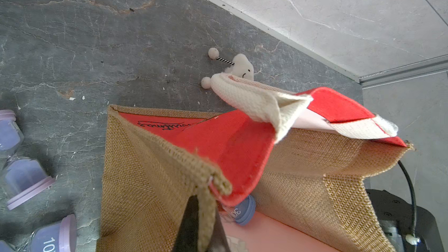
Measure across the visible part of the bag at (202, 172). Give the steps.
Actual size ≈ 29.5 cm
Edge pixels: (103, 172), (380, 172)
Size in the image = 380 - 103 = 277 px
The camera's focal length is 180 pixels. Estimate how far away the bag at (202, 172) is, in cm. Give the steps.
Distance = focal length · actual size / size in the image = 180 · 29.5 / 277 = 19.2 cm
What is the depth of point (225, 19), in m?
0.411
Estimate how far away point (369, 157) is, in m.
0.151
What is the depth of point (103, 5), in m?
0.300
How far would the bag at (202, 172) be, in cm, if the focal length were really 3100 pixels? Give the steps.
Distance = focal length · actual size / size in the image = 3100 · 29.5 / 277 = 330.1 cm
